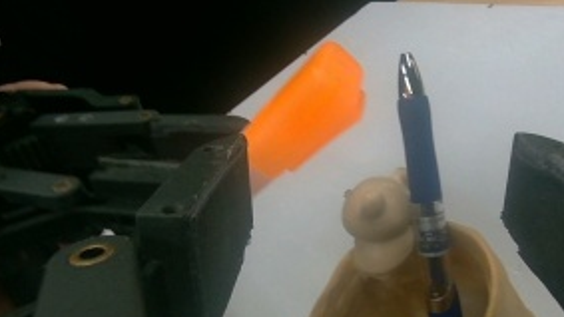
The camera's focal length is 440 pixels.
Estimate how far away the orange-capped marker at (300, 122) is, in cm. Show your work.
Actual size ≈ 1.8 cm
Opposite edges: (274, 98), (324, 144)
Apparent size = √((324 − 274)² + (144 − 98)²) = 68 px
Distance from the camera = focal length × actual size / apparent size = 440 × 1.8 / 68 = 11.6 cm
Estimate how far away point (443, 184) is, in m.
0.29
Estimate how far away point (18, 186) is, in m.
0.12
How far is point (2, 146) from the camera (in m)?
0.16
